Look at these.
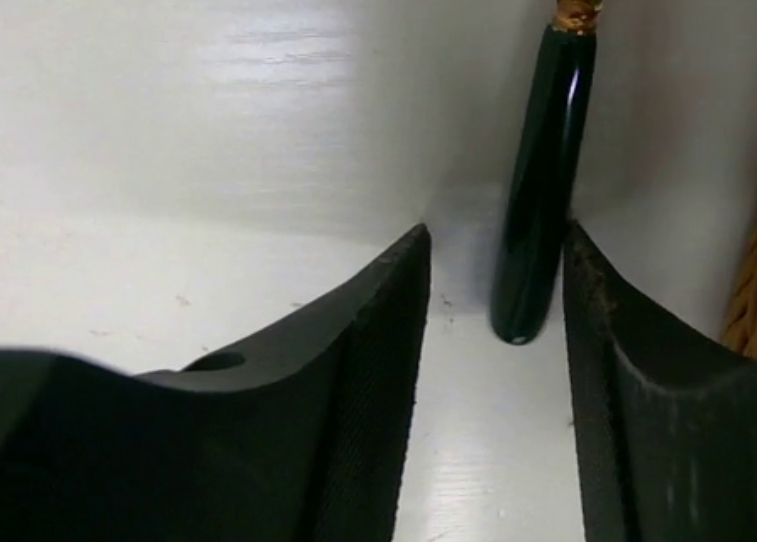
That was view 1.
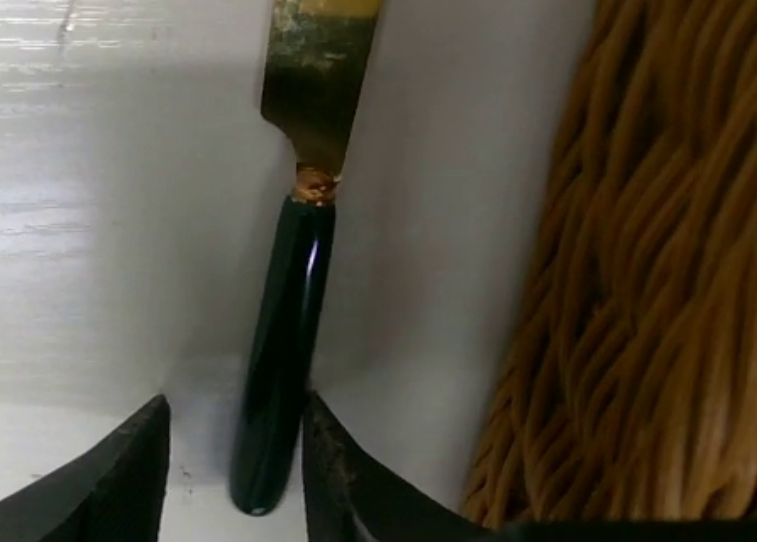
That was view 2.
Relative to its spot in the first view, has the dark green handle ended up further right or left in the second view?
left
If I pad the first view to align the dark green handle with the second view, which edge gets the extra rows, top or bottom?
top
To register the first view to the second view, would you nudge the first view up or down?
down
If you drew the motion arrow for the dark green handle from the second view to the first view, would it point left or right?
right
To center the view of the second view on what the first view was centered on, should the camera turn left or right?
left
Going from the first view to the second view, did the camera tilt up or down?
up
